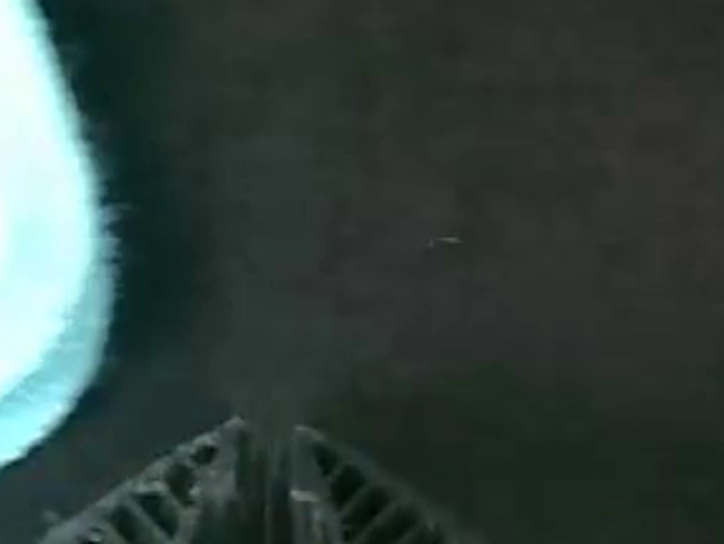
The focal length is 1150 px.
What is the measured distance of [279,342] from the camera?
14.2 cm

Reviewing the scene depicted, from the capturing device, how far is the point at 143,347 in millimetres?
142

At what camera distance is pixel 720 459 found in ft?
0.459

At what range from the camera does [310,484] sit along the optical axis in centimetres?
12.0

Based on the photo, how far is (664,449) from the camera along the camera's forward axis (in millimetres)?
140

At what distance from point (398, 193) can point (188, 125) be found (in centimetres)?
2.8

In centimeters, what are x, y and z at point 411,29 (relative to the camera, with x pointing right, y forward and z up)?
(0.6, 14.5, 3.0)

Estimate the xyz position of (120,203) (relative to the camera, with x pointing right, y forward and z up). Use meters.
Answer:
(-0.030, 0.144, 0.009)

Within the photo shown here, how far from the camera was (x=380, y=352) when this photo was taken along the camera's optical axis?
5.58 inches

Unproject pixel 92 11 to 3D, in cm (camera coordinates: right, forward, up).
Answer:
(-3.4, 14.5, 3.3)

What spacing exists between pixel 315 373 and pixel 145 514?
3.4cm

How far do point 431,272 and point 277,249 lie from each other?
0.77 inches

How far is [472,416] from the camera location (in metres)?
0.141

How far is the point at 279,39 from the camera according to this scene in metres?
0.145

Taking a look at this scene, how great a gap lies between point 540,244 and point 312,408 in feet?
0.114

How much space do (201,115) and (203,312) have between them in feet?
0.082

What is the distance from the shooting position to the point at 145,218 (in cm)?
14.3

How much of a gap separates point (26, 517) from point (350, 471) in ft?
0.150
